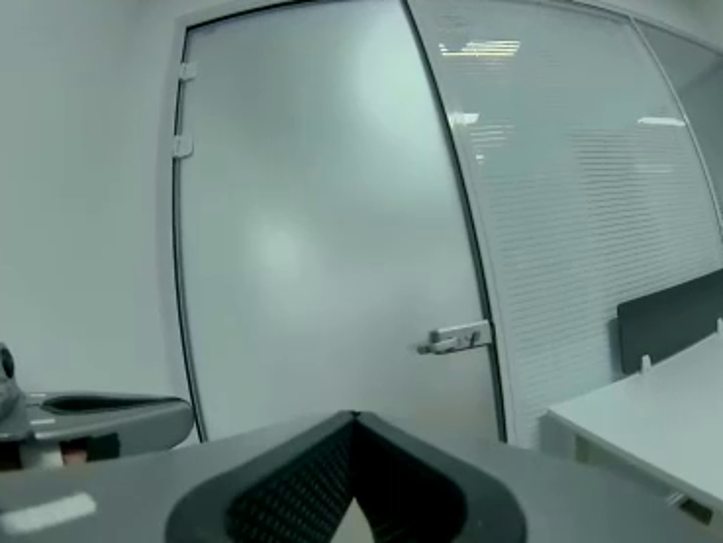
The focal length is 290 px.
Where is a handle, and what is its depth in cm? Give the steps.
Position in the image: (455, 342)
Edge pixels: (421, 344), (491, 333)
Size in pixels = √((491 − 421)² + (344 − 333)²) = 71 px
Actual size ≈ 19.1 cm
Distance = focal length × actual size ÷ size in pixels = 290 × 19.1 ÷ 71 = 78.0 cm
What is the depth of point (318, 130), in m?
0.83
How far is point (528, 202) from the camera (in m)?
0.79
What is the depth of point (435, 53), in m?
0.84
